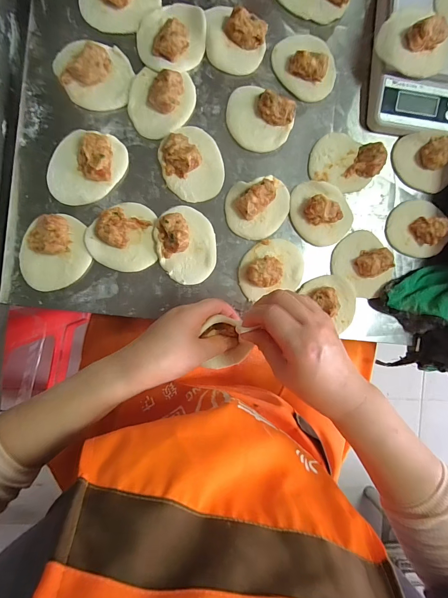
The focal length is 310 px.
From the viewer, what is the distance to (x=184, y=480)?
0.220m

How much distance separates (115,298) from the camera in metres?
0.405

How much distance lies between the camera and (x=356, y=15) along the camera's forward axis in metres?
0.464

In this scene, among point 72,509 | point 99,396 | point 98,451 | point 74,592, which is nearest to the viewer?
point 74,592

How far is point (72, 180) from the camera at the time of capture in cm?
38.7

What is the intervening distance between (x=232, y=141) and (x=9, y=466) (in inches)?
17.28

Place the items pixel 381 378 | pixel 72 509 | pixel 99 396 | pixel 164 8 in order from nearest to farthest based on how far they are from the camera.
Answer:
pixel 72 509, pixel 99 396, pixel 164 8, pixel 381 378

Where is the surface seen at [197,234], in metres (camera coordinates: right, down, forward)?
(-0.036, -0.086, 0.408)

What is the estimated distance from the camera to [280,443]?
0.297 meters

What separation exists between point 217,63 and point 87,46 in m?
0.163

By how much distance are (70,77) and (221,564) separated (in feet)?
1.657

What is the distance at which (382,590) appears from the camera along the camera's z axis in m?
0.208

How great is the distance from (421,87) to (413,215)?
171 millimetres

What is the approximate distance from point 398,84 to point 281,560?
55.2cm

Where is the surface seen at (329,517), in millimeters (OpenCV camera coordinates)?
(87, 181, 254)

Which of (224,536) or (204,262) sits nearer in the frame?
(224,536)

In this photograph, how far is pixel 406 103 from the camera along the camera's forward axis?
1.404 feet

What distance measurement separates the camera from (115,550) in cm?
17.6

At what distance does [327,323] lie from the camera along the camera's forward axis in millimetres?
290

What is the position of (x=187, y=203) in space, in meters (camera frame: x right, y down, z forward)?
(-0.049, -0.130, 0.415)

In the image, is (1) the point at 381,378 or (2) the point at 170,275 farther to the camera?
(1) the point at 381,378

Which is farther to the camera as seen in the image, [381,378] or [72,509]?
[381,378]

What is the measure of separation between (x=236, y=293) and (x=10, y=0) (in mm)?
453
